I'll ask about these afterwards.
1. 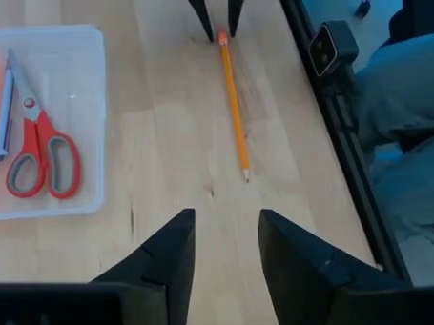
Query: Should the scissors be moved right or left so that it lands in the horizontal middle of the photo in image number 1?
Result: Right.
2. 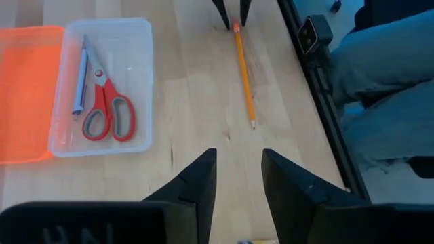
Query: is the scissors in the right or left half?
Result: Left.
